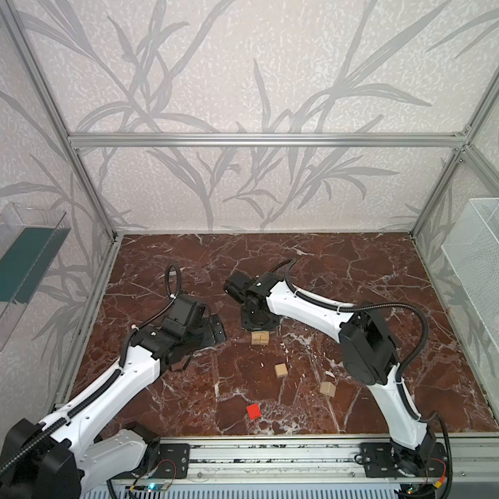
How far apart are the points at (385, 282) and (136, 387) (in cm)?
88.0
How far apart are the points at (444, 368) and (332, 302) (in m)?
0.547
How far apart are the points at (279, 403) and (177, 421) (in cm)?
26.6
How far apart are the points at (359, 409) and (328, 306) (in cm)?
41.3
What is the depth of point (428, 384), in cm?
87.5
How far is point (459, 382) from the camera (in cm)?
87.8
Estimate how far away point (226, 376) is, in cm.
88.6
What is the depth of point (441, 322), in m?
1.001
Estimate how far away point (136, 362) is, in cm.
53.1
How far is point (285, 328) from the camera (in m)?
0.987
